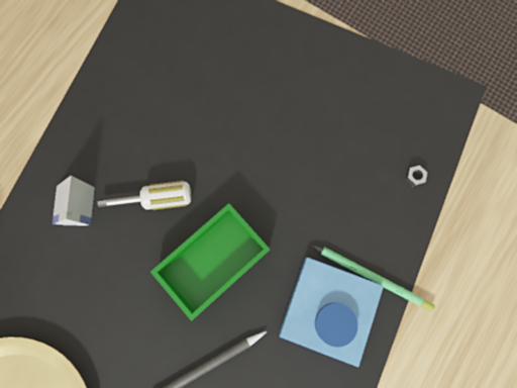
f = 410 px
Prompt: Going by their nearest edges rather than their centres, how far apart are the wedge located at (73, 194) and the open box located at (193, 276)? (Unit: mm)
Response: 90

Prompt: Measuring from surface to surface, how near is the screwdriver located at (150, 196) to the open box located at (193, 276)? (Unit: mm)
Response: 32

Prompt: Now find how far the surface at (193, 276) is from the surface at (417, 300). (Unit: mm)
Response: 239

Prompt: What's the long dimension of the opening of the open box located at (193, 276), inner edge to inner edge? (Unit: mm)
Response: 95

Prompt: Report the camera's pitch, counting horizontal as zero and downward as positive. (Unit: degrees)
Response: 80

